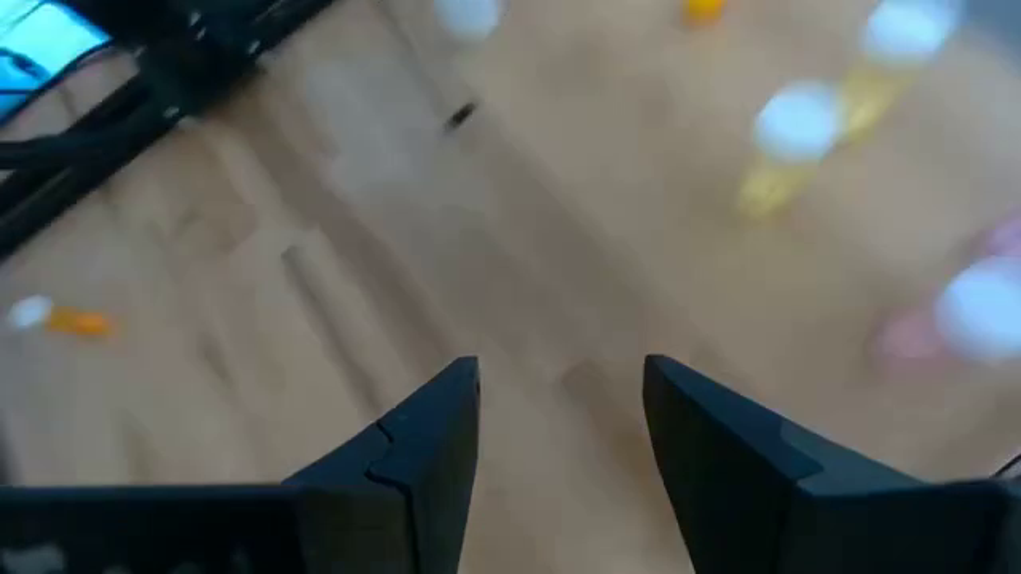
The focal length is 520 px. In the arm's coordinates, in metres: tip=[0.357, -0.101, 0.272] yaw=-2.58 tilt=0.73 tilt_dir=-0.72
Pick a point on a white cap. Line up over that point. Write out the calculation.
White cap: pixel (800, 120)
Where the gripper would land: (632, 442)
Error right in the image ≈ 0.076 m
Error up in the image ≈ 0.102 m
Image right, in the arm's axes = (cos(yaw), sin(yaw)) = (cos(-2.58), sin(-2.58)) = (-0.846, -0.533)
Image up, in the arm's axes = (-sin(yaw), cos(yaw)) = (0.533, -0.846)
Move = error right * image right + error up * image up = 0.076 * (-0.846, -0.533) + 0.102 * (0.533, -0.846) = (-0.010, -0.127) m
Goal = tip + move = (0.357, -0.101) + (-0.010, -0.127) = (0.347, -0.228) m
Distance to move = sqrt((-0.010)^2 + (-0.127)^2) = 0.127 m
Lined up before the move (within 0.02 m)? 0.127 >= 0.02, so no
